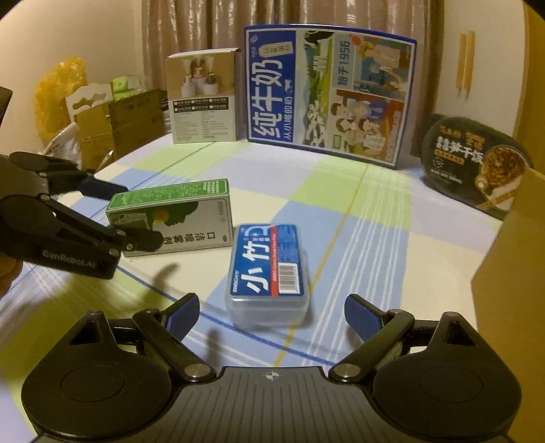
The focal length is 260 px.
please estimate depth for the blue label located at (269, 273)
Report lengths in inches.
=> 6.7 in
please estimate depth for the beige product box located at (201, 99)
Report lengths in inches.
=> 16.2 in
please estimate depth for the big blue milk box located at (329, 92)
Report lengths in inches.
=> 13.9 in
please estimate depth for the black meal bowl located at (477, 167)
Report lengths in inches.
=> 11.0 in
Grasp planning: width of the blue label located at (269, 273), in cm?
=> 4.8 cm
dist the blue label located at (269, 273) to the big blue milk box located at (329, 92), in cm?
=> 32.4 cm
